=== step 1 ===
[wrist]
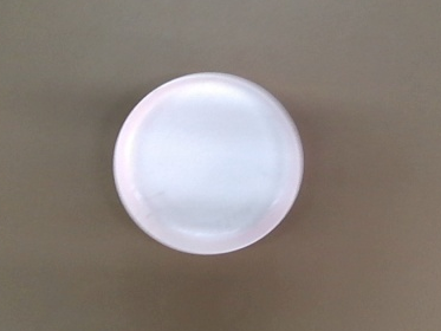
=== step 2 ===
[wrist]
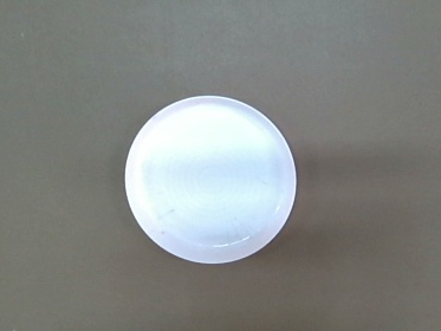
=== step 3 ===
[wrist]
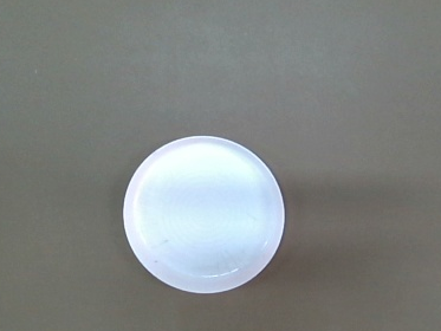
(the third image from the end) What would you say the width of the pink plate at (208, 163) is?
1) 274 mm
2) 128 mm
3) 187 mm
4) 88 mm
3) 187 mm
